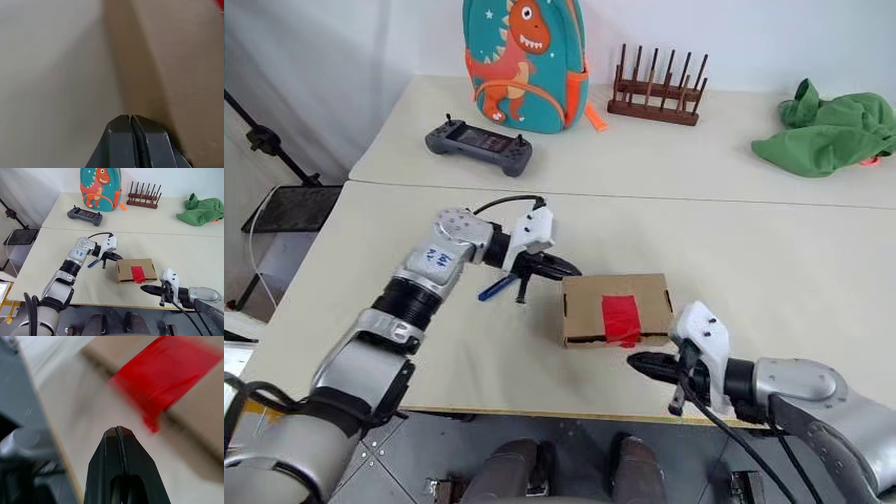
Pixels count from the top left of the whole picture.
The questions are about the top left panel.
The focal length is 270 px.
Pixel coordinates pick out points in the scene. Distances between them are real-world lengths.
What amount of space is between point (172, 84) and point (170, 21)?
3.1cm

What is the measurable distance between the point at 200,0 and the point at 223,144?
0.213ft

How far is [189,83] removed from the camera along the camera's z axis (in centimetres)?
8.5

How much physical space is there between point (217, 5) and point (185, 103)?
0.053m

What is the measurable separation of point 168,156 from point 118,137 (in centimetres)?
1.4

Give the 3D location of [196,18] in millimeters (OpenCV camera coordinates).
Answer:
(33, -25, 106)

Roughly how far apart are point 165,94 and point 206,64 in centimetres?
2.0

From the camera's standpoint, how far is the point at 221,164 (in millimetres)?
71

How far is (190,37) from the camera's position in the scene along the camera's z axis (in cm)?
9.9

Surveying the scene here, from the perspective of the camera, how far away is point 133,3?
111 millimetres

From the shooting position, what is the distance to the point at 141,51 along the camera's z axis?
0.104 m

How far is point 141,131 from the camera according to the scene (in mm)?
74

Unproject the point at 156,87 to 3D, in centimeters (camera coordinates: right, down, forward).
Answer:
(1.5, 0.1, 8.9)

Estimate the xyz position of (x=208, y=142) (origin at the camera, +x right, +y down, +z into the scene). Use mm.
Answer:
(27, 17, 74)

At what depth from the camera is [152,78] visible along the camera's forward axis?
93 millimetres

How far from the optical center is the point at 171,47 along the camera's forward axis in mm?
95

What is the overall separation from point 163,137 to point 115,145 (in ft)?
0.047

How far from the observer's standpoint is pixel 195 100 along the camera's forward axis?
0.081 metres
